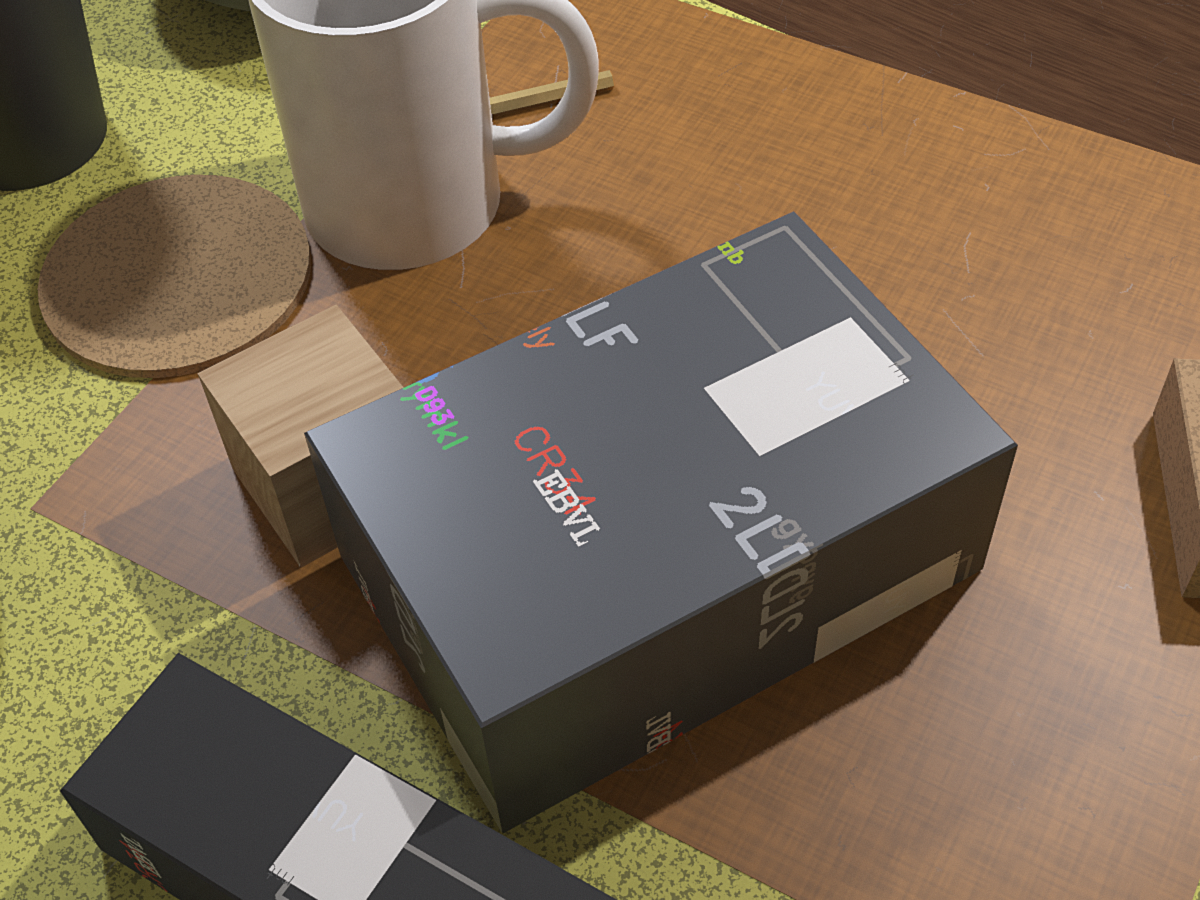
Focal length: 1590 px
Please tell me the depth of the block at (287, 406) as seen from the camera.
~44.5 centimetres
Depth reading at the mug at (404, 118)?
~48.9 centimetres
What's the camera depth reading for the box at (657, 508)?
~40.1 centimetres
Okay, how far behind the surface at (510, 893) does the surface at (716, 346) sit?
~6.8 centimetres
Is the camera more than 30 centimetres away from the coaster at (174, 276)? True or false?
true
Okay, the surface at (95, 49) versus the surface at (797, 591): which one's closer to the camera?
the surface at (797, 591)
